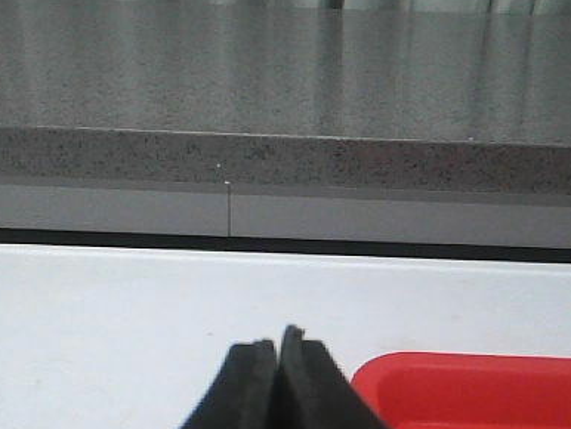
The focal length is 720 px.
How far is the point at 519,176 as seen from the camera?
0.53m

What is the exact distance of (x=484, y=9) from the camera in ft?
3.61

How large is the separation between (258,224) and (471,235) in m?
0.17

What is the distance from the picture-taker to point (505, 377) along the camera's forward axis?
1.260ft

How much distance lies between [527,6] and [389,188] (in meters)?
0.69

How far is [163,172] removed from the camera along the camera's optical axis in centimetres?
53.8

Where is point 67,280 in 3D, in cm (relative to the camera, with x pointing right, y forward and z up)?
(-15.7, 51.9, -4.7)

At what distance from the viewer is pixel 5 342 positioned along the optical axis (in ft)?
1.46

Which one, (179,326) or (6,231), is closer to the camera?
(179,326)

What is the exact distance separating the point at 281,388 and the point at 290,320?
37.3 centimetres

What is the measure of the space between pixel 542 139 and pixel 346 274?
0.17 meters

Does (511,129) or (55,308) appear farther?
(511,129)

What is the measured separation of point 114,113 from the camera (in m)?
0.56

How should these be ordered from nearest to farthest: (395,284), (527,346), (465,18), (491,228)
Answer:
(527,346)
(395,284)
(491,228)
(465,18)

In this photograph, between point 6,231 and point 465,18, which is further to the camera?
point 465,18

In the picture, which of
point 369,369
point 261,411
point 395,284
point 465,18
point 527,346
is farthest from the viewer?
point 465,18

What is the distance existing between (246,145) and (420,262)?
0.531 feet

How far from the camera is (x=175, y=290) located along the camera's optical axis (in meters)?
0.51

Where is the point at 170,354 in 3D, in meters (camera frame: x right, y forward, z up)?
(-0.070, 0.440, -0.085)

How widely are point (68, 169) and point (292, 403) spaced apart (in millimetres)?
471

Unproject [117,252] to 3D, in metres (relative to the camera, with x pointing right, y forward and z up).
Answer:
(-0.130, 0.559, -0.029)

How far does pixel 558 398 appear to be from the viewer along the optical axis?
1.261 ft

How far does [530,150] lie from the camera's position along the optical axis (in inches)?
20.57
